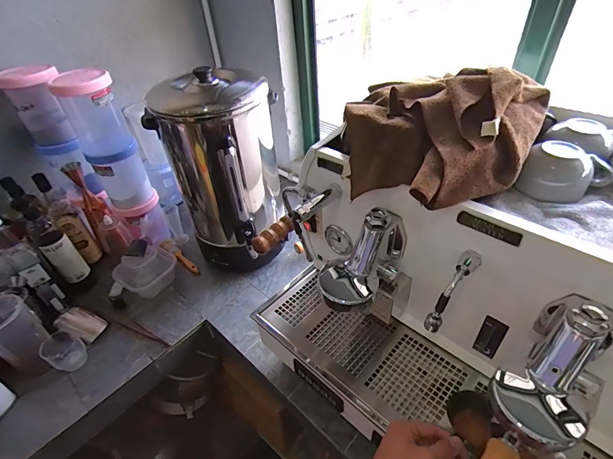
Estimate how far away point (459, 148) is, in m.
0.45
